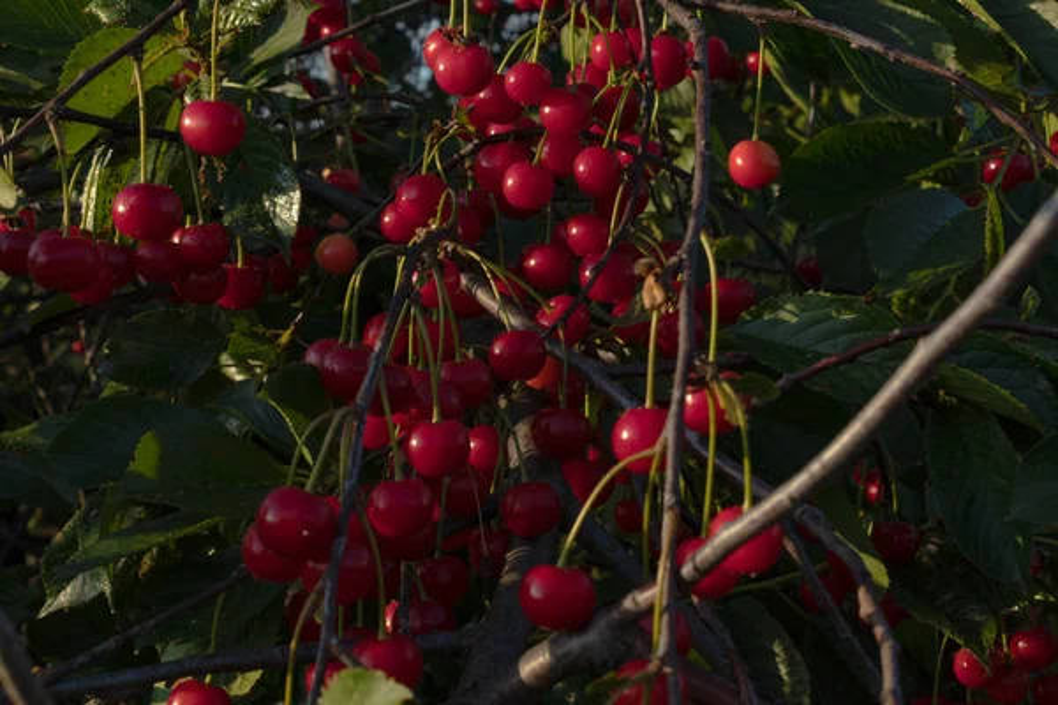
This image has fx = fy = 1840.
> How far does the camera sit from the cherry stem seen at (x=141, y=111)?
0.549 meters
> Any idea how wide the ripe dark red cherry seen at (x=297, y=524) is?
0.018 meters
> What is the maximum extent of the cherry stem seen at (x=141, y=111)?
0.039 meters
